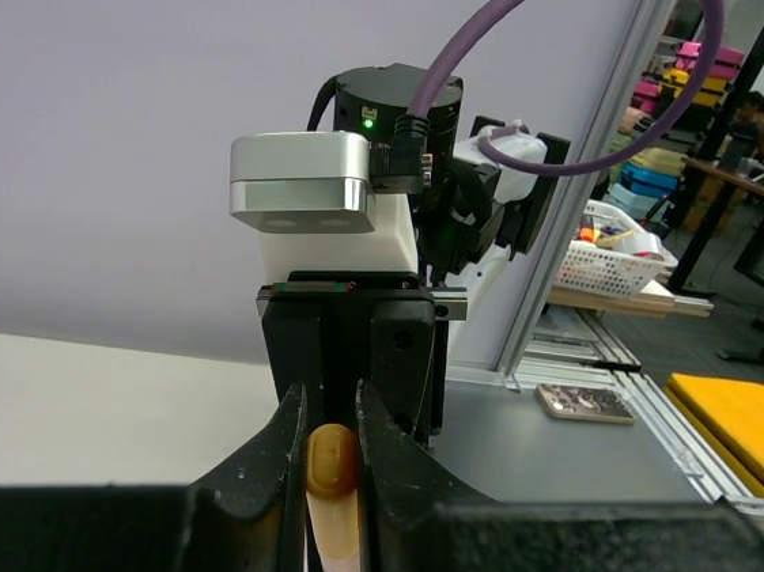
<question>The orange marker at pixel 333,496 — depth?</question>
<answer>approx. 5.0 inches</answer>
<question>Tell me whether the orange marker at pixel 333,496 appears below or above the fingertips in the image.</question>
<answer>below</answer>
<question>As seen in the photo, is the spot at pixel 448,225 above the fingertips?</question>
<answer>yes</answer>
